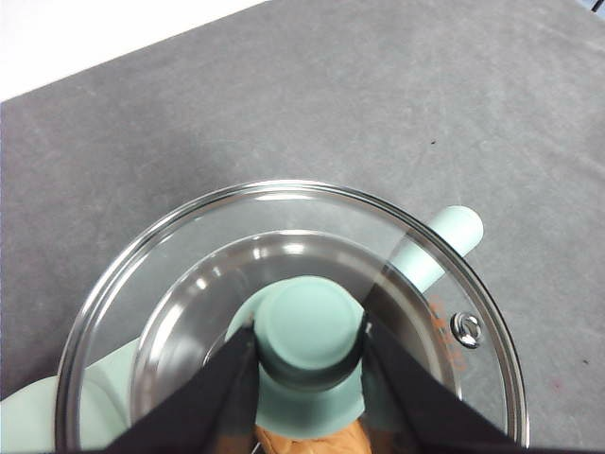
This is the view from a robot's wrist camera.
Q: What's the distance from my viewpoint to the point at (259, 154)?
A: Close to 438 millimeters.
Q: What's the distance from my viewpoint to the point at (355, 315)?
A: Close to 112 millimeters.
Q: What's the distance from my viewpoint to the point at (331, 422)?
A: Close to 124 millimeters.
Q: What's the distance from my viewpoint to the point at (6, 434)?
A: Close to 179 millimeters.
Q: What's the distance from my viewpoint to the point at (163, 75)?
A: Close to 474 millimeters.
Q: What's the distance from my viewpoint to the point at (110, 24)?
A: Close to 454 millimeters.
